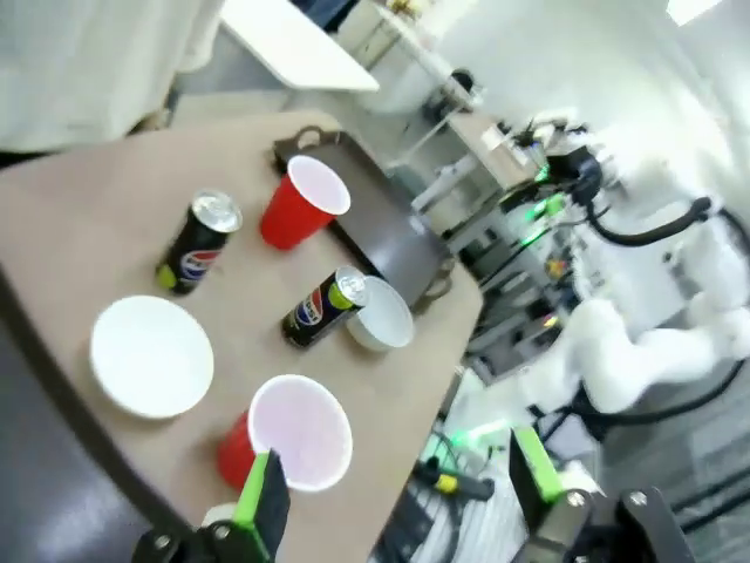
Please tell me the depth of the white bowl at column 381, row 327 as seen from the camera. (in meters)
It's 0.601 m away.
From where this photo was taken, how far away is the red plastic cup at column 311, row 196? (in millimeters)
Looks like 514 mm.
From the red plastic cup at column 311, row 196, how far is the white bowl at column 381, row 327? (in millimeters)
Approximately 210 mm.
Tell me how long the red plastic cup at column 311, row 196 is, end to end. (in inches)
Estimated 4.9 in.
